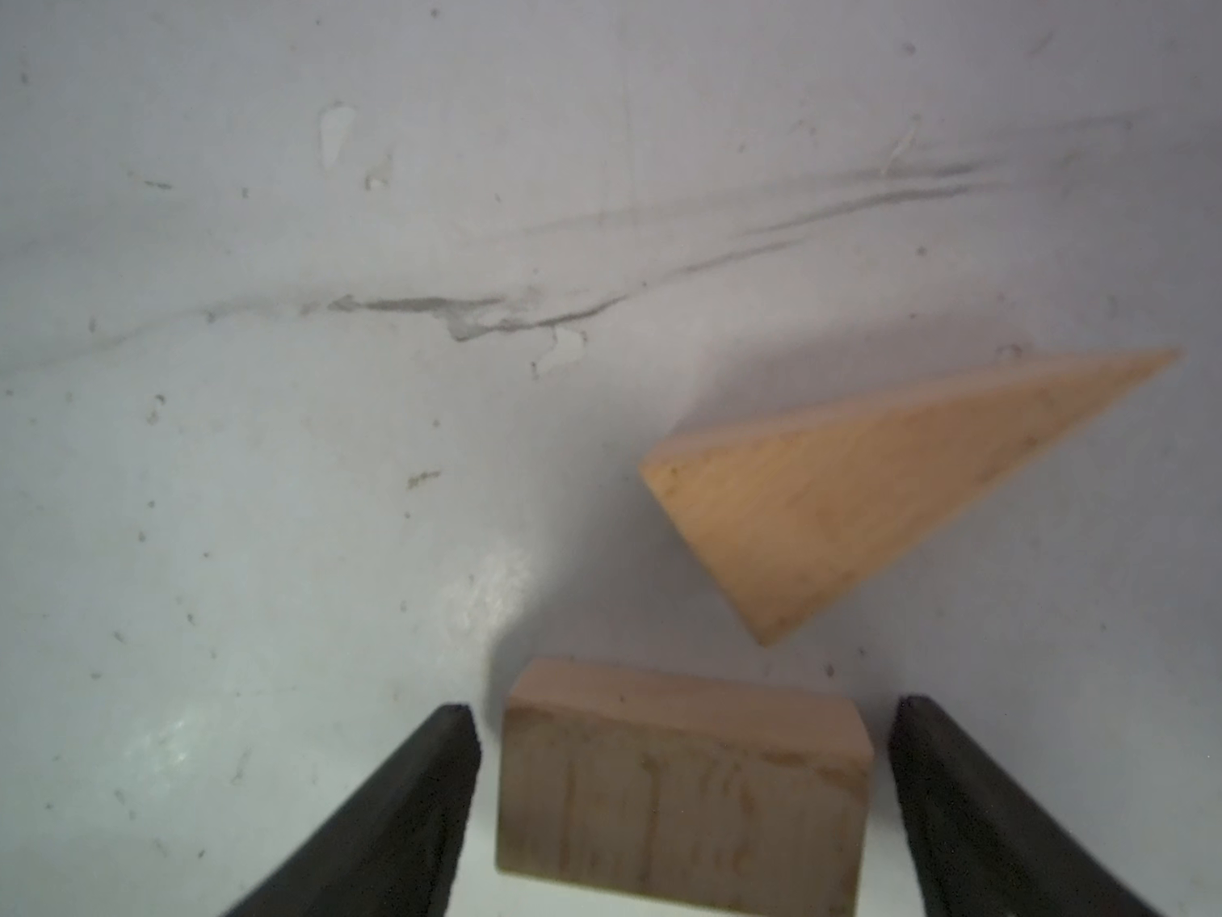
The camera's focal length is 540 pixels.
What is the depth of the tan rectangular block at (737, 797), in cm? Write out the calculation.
Actual size: about 5.8 cm
Edges: (501, 767), (867, 814)
Size in the image = sqrt((867 - 501)^2 + (814 - 767)^2) = 369 px
Distance from the camera = focal length * actual size / size in the image = 540 * 5.8 / 369 = 8.5 cm
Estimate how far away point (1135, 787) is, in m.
0.095
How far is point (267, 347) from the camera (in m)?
0.103
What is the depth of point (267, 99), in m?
0.099
